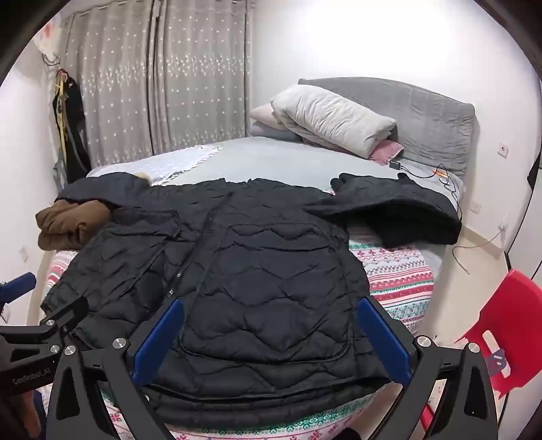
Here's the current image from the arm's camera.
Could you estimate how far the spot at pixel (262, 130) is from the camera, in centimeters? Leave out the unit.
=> 187.7
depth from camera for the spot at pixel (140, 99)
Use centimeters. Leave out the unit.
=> 166.0
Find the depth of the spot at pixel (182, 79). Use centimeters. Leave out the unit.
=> 188.3
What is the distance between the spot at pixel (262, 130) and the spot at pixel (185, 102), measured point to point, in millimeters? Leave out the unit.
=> 1245
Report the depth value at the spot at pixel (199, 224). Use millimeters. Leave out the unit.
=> 424
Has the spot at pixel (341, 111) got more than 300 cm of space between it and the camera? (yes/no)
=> No.
